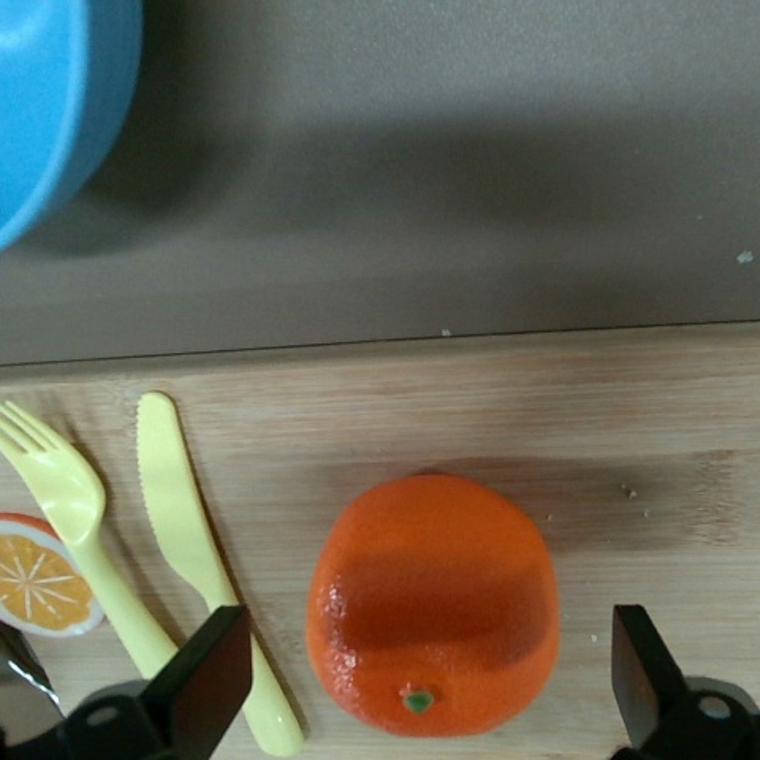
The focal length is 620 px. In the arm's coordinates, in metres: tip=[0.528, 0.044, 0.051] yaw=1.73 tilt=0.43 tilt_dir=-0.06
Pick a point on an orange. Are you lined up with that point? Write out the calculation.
Orange: pixel (434, 602)
Going straight down, the gripper lands at: (433, 618)
Offset right in the image ≈ 0.002 m
Offset up in the image ≈ 0.011 m
Image right, in the arm's axes = (cos(yaw), sin(yaw)) = (cos(1.73), sin(1.73)) = (-0.159, 0.987)
Image up, in the arm's axes = (-sin(yaw), cos(yaw)) = (-0.987, -0.159)
Move = offset right × image right + offset up × image up = 0.002 × (-0.159, 0.987) + 0.011 × (-0.987, -0.159) = (-0.011, 0.000) m
New position = tip + move = (0.528, 0.044) + (-0.011, 0.000) = (0.517, 0.044) m
Length of the move = √((-0.011)² + 0.000²) = 0.011 m
Lined up (within 0.02 m)? 0.011 < 0.02, so yes
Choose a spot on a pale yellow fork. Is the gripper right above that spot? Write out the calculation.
Pale yellow fork: pixel (59, 493)
Going straight down, the gripper lands at: (433, 618)
Offset right in the image ≈ -0.131 m
Offset up in the image ≈ 0.007 m
Image right, in the arm's axes = (cos(yaw), sin(yaw)) = (cos(1.73), sin(1.73)) = (-0.159, 0.987)
Image up, in the arm's axes = (-sin(yaw), cos(yaw)) = (-0.987, -0.159)
Move = offset right × image right + offset up × image up = -0.131 × (-0.159, 0.987) + 0.007 × (-0.987, -0.159) = (0.014, -0.130) m
New position = tip + move = (0.528, 0.044) + (0.014, -0.130) = (0.542, -0.086) m
Length of the move = √(0.014² + (-0.130)²) = 0.131 m
Lined up (within 0.02 m)? 0.131 ≥ 0.02, so no
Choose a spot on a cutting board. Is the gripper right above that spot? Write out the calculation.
Cutting board: pixel (721, 459)
Going straight down, the gripper lands at: (433, 618)
Offset right in the image ≈ 0.082 m
Offset up in the image ≈ 0.024 m
Image right, in the arm's axes = (cos(yaw), sin(yaw)) = (cos(1.73), sin(1.73)) = (-0.159, 0.987)
Image up, in the arm's axes = (-sin(yaw), cos(yaw)) = (-0.987, -0.159)
Move = offset right × image right + offset up × image up = 0.082 × (-0.159, 0.987) + 0.024 × (-0.987, -0.159) = (-0.037, 0.077) m
New position = tip + move = (0.528, 0.044) + (-0.037, 0.077) = (0.491, 0.121) m
Length of the move = √((-0.037)² + 0.077²) = 0.085 m
Lined up (within 0.02 m)? 0.085 ≥ 0.02, so no
